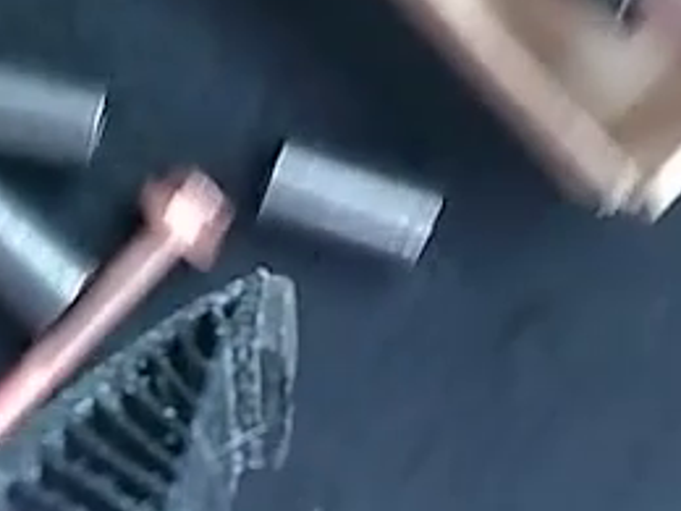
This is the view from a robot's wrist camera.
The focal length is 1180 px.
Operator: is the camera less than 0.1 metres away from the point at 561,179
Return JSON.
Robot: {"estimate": false}
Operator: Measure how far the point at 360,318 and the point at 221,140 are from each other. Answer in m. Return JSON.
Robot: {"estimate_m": 0.047}
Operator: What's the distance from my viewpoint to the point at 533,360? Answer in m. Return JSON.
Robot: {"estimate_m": 0.254}
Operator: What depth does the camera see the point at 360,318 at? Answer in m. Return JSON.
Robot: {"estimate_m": 0.248}
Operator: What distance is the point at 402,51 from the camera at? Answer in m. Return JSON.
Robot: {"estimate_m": 0.244}
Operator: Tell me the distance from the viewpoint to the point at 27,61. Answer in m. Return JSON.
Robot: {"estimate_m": 0.234}
